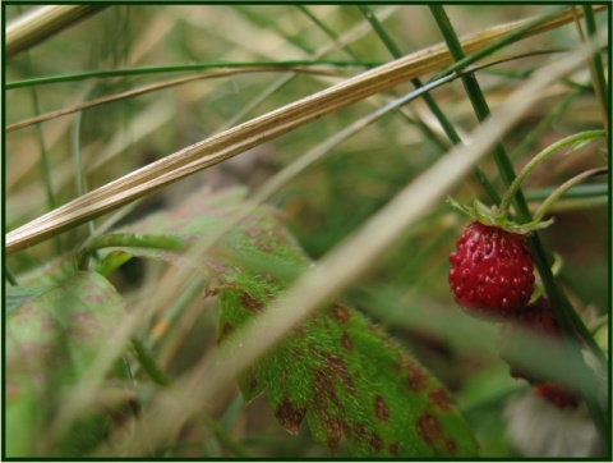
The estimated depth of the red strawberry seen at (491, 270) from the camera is 12 cm.
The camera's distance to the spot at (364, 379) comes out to 13 cm.
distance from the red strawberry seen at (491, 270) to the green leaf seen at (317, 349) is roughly 2 cm
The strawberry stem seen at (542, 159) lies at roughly 12 cm from the camera.
